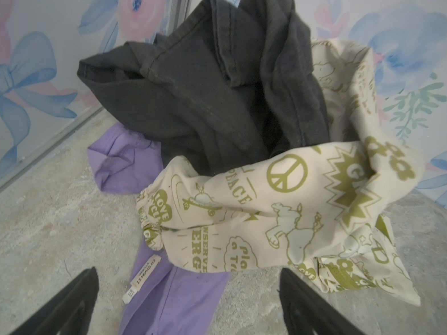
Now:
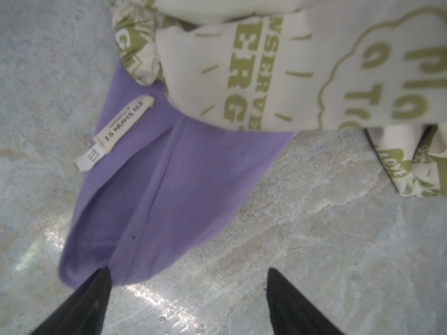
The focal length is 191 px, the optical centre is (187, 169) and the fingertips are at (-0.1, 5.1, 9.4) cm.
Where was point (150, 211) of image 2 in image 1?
[159, 322]
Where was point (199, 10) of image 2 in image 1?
[177, 226]
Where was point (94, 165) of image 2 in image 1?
[131, 299]
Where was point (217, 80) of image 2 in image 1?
[188, 251]
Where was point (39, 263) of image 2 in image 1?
out of view
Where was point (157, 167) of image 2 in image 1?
[164, 295]
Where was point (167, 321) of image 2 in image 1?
out of view
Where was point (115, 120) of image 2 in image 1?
[141, 271]
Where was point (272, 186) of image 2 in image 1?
[234, 298]
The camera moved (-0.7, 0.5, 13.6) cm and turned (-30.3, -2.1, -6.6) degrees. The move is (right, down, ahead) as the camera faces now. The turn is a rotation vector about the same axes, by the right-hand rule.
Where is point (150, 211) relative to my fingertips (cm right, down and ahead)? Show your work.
In image 1: (159, 322)
Lens distortion: small, but non-square pixels can throw off triangulation
Estimated depth ~ 11.7 cm
Right of the camera ~ -2.2 cm
Down from the camera ~ 2.4 cm
Offset = (right, down, depth) - fingertips = (-2.2, 2.4, 11.7) - (-0.1, 5.1, 9.4) = (-2.1, -2.7, 2.3) cm
Between the fingers? no
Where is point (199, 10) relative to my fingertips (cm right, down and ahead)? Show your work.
In image 1: (177, 226)
Lens distortion: small, but non-square pixels can throw off triangulation
Estimated depth ~ 7.9 cm
Right of the camera ~ 0.5 cm
Down from the camera ~ -6.1 cm
Offset = (right, down, depth) - fingertips = (0.5, -6.1, 7.9) - (-0.1, 5.1, 9.4) = (0.6, -11.2, -1.5) cm
Between the fingers? no
